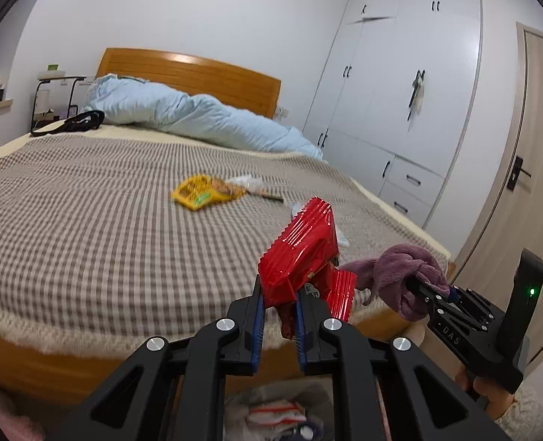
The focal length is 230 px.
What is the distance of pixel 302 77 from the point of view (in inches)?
81.93

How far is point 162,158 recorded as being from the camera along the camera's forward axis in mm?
625

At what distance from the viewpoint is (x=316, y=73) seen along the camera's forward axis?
2.11m

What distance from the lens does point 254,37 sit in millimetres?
1682

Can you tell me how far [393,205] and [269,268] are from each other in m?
1.55

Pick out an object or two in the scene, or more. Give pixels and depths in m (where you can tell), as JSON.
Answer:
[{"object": "crumpled red wrapper", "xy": [303, 249], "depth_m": 0.099}, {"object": "bin", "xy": [281, 421], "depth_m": 0.336}, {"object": "yellow snack packet", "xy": [199, 194], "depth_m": 0.392}, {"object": "bed", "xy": [76, 205]}, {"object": "blue duvet", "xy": [191, 117], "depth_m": 0.961}]

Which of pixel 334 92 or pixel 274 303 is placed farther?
pixel 334 92

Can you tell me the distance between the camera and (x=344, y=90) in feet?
6.02

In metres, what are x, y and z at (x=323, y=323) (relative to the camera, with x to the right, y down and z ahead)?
(0.018, 0.036, 0.073)

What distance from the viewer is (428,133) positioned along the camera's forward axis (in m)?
1.13

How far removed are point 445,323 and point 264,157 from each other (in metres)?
1.00

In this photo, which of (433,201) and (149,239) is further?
(433,201)

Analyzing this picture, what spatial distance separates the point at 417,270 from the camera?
203 millimetres

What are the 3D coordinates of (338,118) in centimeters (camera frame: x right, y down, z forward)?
(61.4, -95.0, 190.8)

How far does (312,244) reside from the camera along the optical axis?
10.1 cm

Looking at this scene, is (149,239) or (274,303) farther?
(149,239)

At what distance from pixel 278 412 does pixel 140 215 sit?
462 mm

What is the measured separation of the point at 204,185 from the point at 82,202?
0.760 ft
